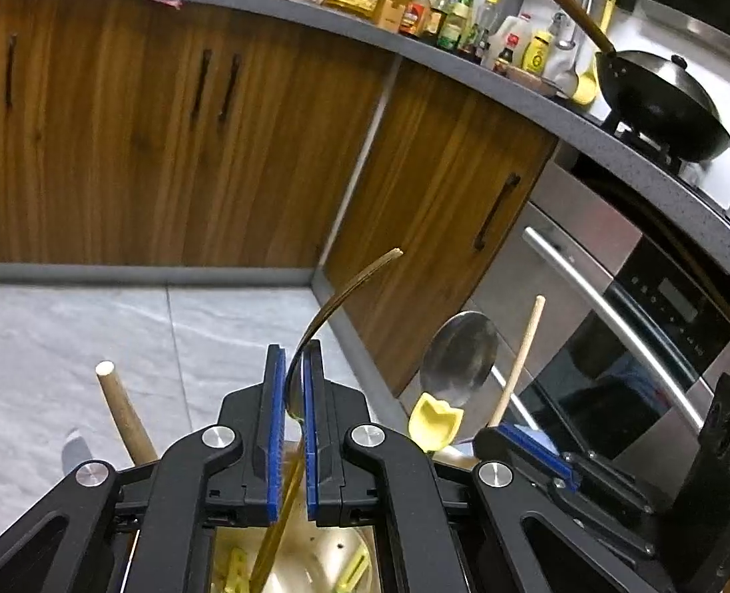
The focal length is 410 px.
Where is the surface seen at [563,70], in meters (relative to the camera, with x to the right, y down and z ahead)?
(0.647, -0.668, 1.026)

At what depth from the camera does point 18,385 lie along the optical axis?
0.635 metres

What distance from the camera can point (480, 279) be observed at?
0.727 metres

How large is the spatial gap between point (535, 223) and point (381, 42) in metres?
0.529

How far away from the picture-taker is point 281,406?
0.304 ft

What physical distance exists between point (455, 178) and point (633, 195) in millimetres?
350

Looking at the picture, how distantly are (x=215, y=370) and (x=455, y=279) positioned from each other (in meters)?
0.592

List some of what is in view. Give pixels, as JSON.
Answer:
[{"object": "gold metal fork", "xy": [344, 296]}]

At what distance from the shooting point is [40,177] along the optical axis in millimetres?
647

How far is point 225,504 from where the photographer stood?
2.57 inches

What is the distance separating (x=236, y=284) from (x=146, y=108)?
58.9 centimetres

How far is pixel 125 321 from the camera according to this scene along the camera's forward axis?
90.5 centimetres

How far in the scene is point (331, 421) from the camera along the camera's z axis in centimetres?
8.9

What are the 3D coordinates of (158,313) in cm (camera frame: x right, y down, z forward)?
(-53.5, 5.2, 97.5)

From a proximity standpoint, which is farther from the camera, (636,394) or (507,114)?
(507,114)

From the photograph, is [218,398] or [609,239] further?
[218,398]

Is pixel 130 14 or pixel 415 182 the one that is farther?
pixel 415 182

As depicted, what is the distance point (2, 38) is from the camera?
411mm
